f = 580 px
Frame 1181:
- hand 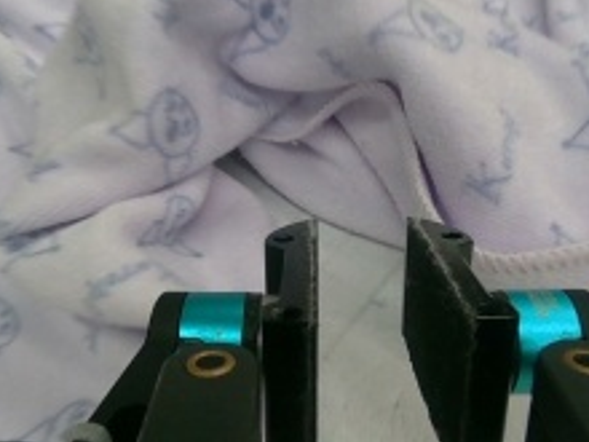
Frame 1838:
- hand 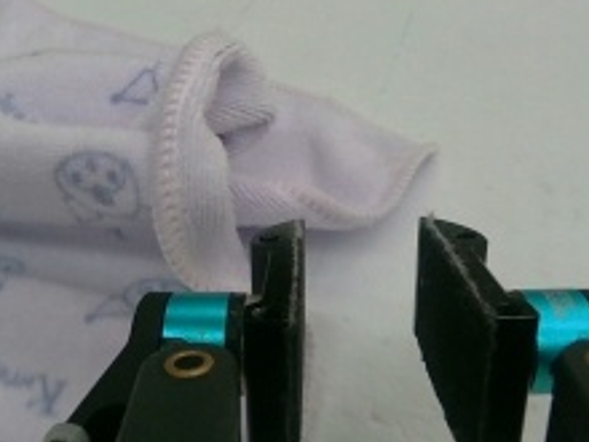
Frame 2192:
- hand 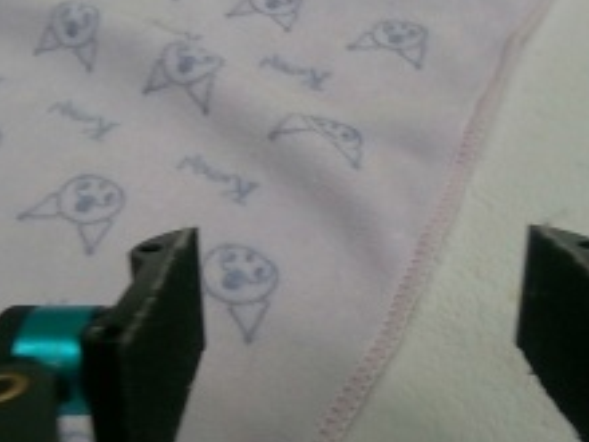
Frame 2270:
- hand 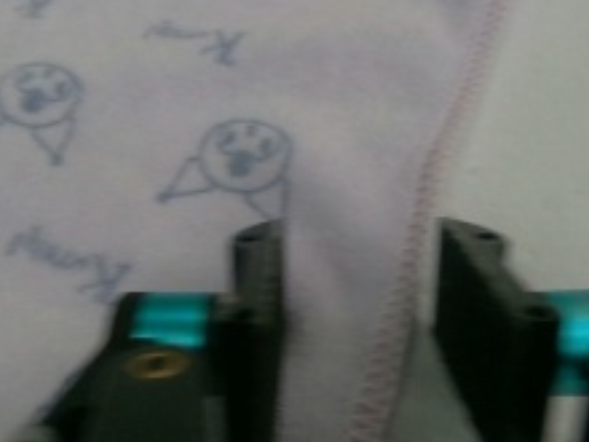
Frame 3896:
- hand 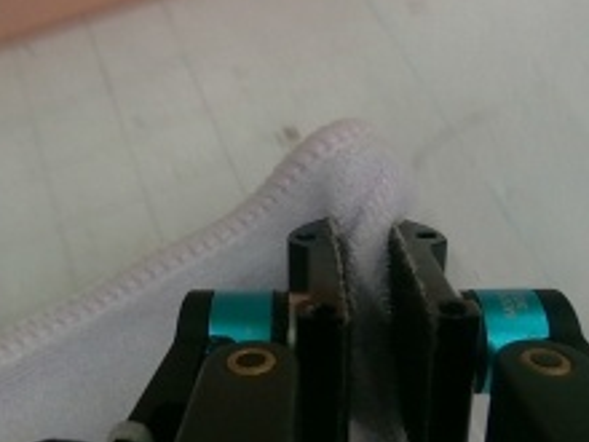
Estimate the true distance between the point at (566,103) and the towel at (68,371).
13.8 cm
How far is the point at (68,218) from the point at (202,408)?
10.6 cm
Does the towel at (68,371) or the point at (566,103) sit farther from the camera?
the point at (566,103)
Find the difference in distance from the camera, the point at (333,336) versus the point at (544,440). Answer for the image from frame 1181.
10.2 cm
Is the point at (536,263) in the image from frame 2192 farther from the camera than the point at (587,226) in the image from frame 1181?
no
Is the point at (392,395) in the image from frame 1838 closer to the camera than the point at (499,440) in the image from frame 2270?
no
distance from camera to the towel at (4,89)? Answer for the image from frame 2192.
21.1 cm
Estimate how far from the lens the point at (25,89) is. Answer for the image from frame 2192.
21.0 cm
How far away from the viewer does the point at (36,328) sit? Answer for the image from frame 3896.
10.8 cm
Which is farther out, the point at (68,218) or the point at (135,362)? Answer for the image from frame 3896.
the point at (68,218)
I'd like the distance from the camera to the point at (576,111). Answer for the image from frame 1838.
20.9 cm
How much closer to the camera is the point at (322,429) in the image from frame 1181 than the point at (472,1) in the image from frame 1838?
10.6 cm
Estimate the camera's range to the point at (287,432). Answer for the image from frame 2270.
10.1 cm
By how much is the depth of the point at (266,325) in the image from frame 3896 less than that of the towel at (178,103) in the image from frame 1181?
11.0 cm
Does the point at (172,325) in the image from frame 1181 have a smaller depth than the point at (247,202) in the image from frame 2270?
yes
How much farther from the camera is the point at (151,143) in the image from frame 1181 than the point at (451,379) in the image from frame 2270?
8.8 cm
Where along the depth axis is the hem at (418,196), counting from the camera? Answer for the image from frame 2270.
12.3 cm
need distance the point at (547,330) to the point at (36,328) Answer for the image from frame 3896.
8.8 cm
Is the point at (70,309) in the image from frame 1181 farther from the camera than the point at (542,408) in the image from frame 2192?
yes
